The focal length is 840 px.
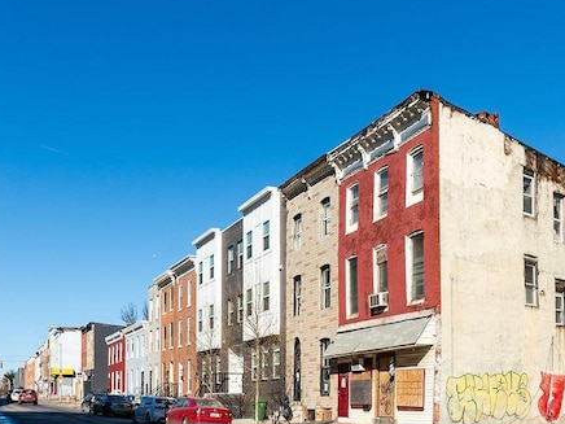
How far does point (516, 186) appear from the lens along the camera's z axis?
30526 mm

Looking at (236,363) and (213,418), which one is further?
(236,363)

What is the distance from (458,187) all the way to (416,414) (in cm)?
752

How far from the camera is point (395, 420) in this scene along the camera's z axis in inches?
1105

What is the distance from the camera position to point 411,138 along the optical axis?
95.8ft

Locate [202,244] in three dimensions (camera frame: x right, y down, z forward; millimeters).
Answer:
(-4927, 2003, 51953)

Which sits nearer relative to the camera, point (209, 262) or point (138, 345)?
point (209, 262)

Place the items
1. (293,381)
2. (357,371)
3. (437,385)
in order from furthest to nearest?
1. (293,381)
2. (357,371)
3. (437,385)

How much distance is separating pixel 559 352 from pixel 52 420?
23.2 metres

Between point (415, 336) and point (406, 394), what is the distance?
2.25m

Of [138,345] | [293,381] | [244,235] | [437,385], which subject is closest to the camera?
[437,385]

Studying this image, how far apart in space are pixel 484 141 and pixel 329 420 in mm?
12099

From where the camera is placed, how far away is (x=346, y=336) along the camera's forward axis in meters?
32.1

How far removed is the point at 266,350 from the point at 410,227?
13733 mm

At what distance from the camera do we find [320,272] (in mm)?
35465

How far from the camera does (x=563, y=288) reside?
3192cm

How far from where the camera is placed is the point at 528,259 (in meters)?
30.6

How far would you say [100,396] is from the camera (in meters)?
49.6

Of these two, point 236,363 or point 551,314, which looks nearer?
point 551,314

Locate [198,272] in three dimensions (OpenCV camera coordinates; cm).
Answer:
(-523, 381, 5259)

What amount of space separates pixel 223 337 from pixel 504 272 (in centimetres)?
2107

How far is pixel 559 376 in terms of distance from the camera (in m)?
30.8

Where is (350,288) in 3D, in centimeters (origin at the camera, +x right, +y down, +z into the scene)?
(264, 297, 3278)
